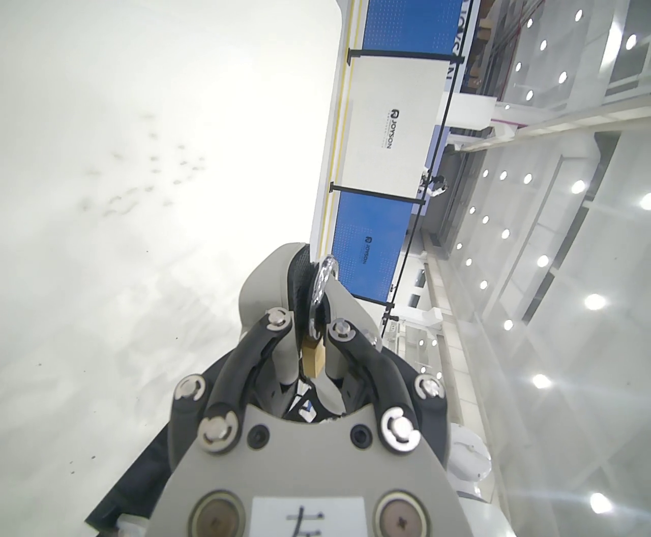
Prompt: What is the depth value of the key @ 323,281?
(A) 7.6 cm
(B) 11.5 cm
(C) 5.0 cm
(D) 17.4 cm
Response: (B)

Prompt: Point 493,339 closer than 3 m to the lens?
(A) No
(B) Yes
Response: (A)

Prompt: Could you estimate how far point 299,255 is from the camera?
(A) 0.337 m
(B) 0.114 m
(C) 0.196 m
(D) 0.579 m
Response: (B)

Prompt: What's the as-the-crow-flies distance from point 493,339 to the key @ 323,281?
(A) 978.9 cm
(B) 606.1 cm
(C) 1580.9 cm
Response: (B)

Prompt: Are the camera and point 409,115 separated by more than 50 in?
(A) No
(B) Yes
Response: (B)

